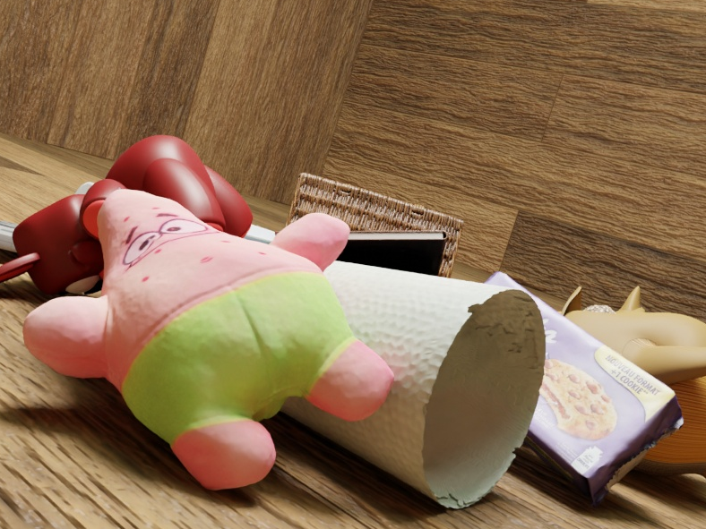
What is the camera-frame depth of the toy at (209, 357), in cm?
46.8
